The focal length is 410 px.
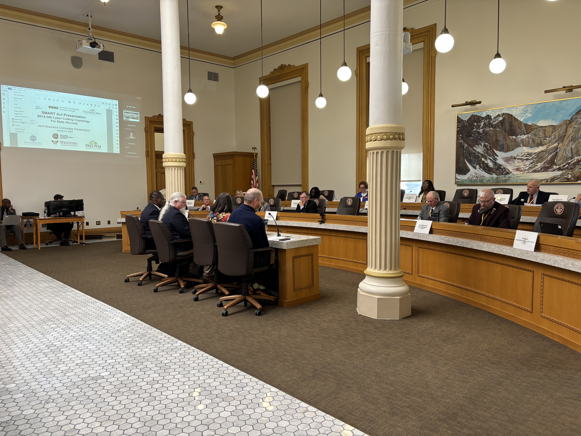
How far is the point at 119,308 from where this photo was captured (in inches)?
169

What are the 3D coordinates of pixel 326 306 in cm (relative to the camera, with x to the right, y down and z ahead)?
(37, 91, 426)

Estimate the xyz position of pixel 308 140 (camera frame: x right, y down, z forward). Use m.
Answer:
(0.51, -2.19, 11.67)

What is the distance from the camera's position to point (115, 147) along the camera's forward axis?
11188 millimetres

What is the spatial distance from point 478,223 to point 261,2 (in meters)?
7.45

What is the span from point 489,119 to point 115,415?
827 cm

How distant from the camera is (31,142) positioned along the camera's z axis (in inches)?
388

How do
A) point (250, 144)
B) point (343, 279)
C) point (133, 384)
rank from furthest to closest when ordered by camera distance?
point (250, 144) → point (343, 279) → point (133, 384)

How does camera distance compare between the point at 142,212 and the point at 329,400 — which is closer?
the point at 329,400

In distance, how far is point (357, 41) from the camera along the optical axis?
1034 cm

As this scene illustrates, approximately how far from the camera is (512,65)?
7.82 meters

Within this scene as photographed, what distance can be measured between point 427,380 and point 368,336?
82 cm

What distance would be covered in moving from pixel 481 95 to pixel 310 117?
4.65 meters

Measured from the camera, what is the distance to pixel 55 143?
33.4ft

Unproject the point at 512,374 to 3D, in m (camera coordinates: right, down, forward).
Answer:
(1.43, 1.00, 2.66)

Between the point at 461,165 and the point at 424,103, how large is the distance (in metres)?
1.65

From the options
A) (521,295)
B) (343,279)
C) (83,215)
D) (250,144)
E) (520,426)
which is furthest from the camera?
(250,144)

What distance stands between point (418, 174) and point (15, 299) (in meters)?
7.97

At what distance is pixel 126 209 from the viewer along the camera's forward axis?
11.6 m

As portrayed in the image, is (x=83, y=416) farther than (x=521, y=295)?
No

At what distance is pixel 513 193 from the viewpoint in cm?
785

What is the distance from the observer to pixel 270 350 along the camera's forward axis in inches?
122

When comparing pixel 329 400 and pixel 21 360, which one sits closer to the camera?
pixel 329 400
